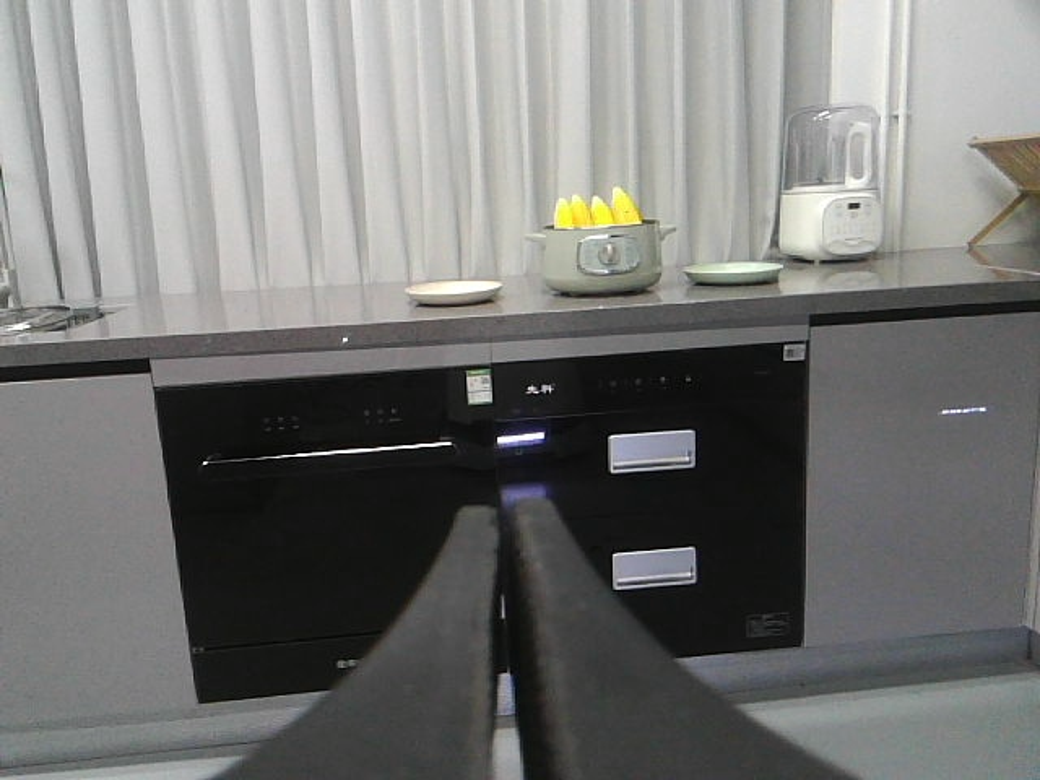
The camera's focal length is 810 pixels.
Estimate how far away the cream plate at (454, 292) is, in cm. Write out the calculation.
True size ≈ 17.3 cm
Edges: (407, 292), (496, 292)
Size in the image = 496 - 407 = 89 px
Distance = focal length × true size / size in the image = 810 × 17.3 / 89 = 157.4 cm
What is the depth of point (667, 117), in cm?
196.9
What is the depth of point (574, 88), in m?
1.921
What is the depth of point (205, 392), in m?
1.400
